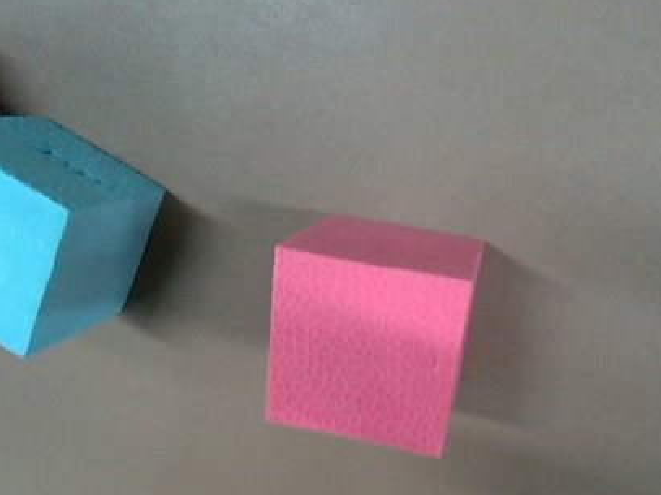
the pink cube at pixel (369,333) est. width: 6.1 centimeters
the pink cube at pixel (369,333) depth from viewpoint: 19.4 centimeters
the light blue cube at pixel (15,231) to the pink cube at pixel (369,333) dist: 12.2 centimeters
